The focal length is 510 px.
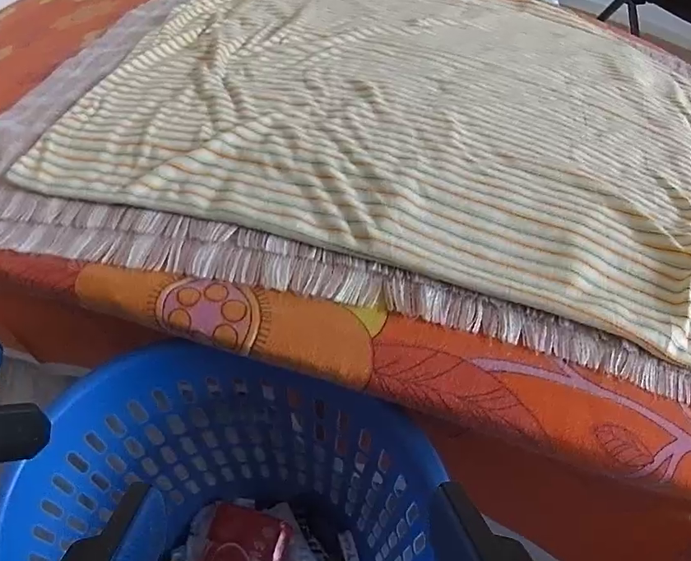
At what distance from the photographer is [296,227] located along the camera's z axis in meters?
0.258

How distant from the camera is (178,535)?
40.8 centimetres

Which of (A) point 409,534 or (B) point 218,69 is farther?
(B) point 218,69

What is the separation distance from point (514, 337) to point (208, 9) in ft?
1.518

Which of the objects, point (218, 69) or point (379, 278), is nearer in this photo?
point (379, 278)

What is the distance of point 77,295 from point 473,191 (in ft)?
0.729

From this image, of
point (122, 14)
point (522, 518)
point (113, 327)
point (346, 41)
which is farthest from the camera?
point (122, 14)

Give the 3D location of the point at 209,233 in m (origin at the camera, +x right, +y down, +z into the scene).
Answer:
(-0.071, -0.026, 0.260)

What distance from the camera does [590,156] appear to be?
31.9 centimetres

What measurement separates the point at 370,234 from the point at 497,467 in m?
0.137

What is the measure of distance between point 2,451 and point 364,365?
147 mm

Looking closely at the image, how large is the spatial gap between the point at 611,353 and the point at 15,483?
0.322 metres

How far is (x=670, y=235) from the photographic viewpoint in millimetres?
258

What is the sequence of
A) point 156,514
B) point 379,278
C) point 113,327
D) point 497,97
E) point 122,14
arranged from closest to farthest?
point 156,514, point 379,278, point 113,327, point 497,97, point 122,14

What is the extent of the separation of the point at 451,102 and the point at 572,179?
0.342 ft

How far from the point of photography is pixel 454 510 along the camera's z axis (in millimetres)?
98

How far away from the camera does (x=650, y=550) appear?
0.237 meters

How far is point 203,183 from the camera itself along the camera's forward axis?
28.4 centimetres

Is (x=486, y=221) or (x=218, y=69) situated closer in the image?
(x=486, y=221)

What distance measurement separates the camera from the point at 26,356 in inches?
15.92

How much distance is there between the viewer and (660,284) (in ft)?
0.808

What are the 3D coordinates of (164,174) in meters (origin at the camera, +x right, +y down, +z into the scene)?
(-0.106, -0.066, 0.286)

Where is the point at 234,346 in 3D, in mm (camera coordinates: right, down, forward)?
(-50, 29, 223)
